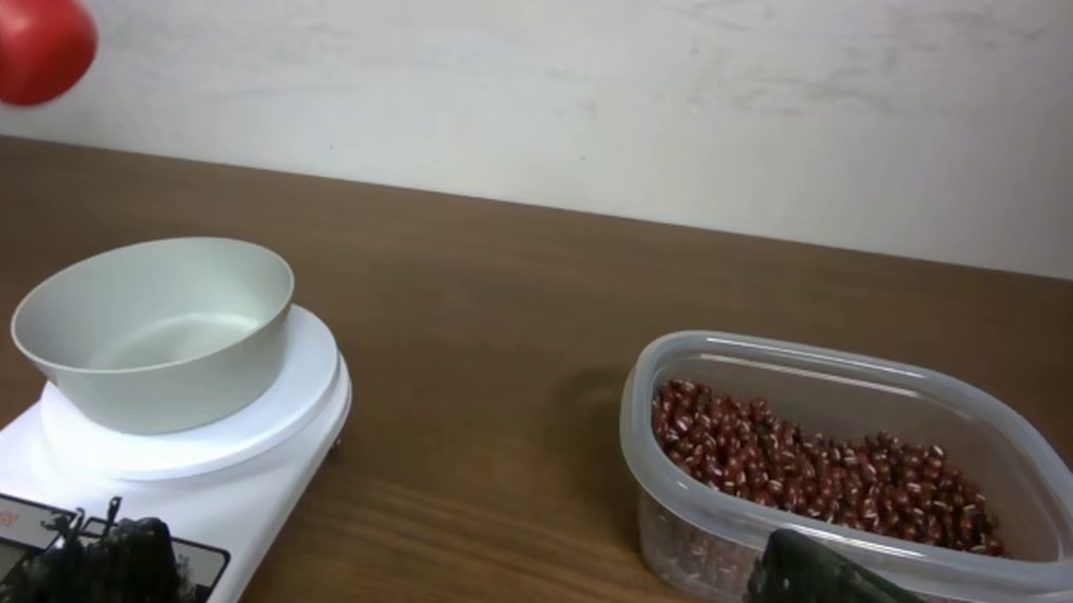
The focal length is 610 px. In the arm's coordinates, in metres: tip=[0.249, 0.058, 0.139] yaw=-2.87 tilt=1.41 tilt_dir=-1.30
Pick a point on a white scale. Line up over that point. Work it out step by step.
White scale: pixel (214, 477)
Spot straight below the gripper: below the image
Offset right in the image: about -0.114 m
Offset up in the image: about 0.129 m
Image right, in the arm's axes = (cos(yaw), sin(yaw)) = (cos(-2.87), sin(-2.87)) = (-0.963, -0.268)
Image up, in the arm's axes = (-sin(yaw), cos(yaw)) = (0.268, -0.963)
Move = offset right * image right + offset up * image up = -0.114 * (-0.963, -0.268) + 0.129 * (0.268, -0.963) = (0.144, -0.094) m
New position = tip + move = (0.249, 0.058) + (0.144, -0.094) = (0.393, -0.036) m
Length of the move = sqrt(0.144^2 + (-0.094)^2) = 0.172 m
Lined up to begin with (within 0.02 m)? 0.172 >= 0.02, so no
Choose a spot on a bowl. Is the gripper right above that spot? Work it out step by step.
Bowl: pixel (149, 328)
Spot straight below the gripper: below the image
Offset right in the image: about -0.178 m
Offset up in the image: about 0.216 m
Image right, in the arm's axes = (cos(yaw), sin(yaw)) = (cos(-2.87), sin(-2.87)) = (-0.963, -0.268)
Image up, in the arm's axes = (-sin(yaw), cos(yaw)) = (0.268, -0.963)
Move = offset right * image right + offset up * image up = -0.178 * (-0.963, -0.268) + 0.216 * (0.268, -0.963) = (0.229, -0.160) m
New position = tip + move = (0.249, 0.058) + (0.229, -0.160) = (0.478, -0.102) m
Length of the move = sqrt(0.229^2 + (-0.160)^2) = 0.279 m
Lined up (within 0.02 m)? 0.279 >= 0.02, so no
